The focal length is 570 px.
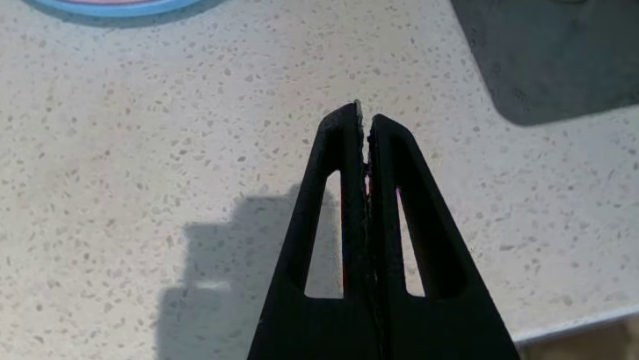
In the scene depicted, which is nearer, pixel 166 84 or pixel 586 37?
pixel 166 84

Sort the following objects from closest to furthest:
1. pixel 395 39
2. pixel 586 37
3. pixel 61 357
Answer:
pixel 61 357 → pixel 395 39 → pixel 586 37

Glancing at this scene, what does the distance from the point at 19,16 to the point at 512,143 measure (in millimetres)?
286

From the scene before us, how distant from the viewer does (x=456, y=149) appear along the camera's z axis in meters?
0.31

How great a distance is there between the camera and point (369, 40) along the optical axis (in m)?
0.33

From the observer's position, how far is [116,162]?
293 millimetres

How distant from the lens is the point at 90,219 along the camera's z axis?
11.05 inches

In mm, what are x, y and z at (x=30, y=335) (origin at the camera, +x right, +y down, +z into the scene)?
(-129, 69, 259)

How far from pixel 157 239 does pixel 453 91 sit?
17.6 centimetres

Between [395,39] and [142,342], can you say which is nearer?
[142,342]

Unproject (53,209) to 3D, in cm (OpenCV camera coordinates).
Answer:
(-13.0, 1.5, 28.2)

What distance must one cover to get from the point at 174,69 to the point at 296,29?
7.3cm

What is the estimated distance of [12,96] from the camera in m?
0.30

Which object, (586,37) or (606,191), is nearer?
(606,191)

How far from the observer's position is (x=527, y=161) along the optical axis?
1.014 ft

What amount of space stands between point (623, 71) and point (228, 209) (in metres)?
0.49

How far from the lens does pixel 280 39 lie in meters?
0.33

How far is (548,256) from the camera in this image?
29.4 cm

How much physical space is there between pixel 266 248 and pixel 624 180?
192 millimetres

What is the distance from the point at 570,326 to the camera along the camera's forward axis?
0.902 feet

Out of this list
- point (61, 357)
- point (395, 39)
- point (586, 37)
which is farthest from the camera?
point (586, 37)

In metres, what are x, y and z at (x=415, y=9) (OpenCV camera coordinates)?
(0.057, -0.101, 0.340)

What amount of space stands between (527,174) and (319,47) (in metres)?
0.13
